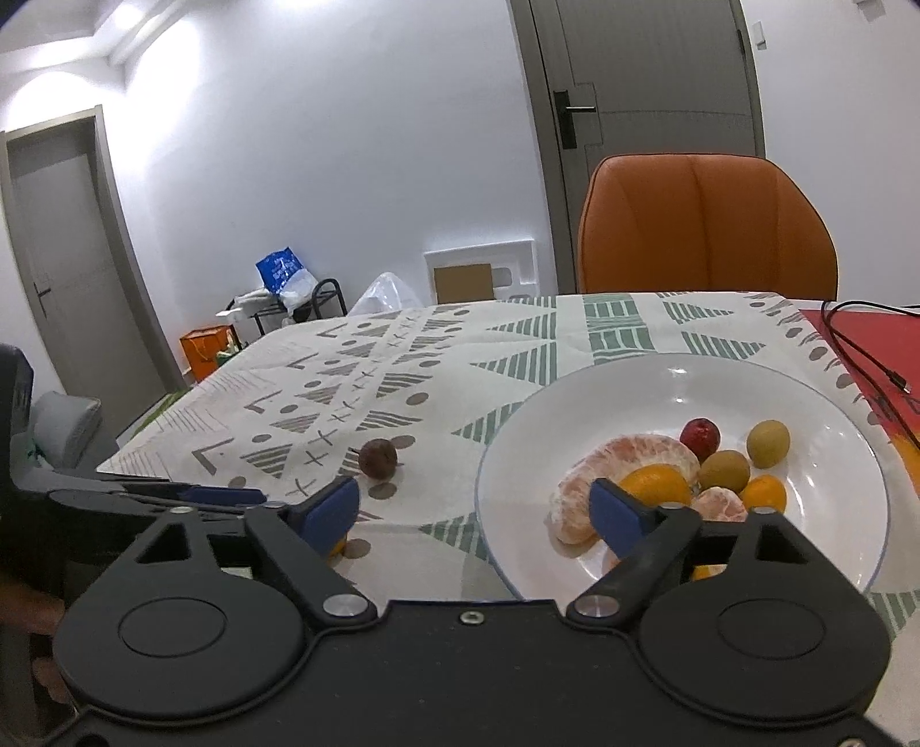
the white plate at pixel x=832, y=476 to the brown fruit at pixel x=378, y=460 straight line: 26.6 cm
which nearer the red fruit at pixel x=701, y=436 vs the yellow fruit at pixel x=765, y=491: The yellow fruit
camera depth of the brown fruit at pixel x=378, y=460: 26.4 cm
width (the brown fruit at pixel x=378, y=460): 2.5 cm
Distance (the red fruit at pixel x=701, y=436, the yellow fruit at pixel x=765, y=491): 5.5 cm
